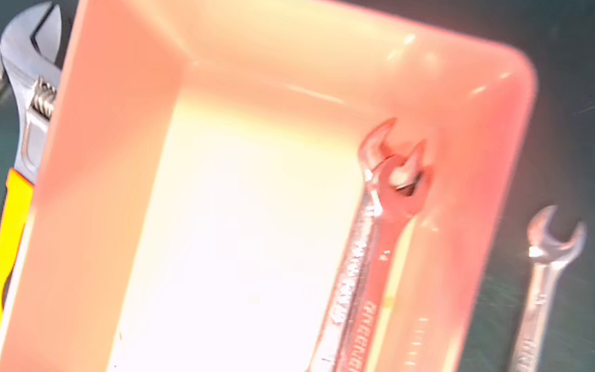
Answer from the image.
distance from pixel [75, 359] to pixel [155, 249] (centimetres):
6
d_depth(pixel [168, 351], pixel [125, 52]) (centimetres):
4
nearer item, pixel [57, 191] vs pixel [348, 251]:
pixel [57, 191]
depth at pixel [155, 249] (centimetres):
24
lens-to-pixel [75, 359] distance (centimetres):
21
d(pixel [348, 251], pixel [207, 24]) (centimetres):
12
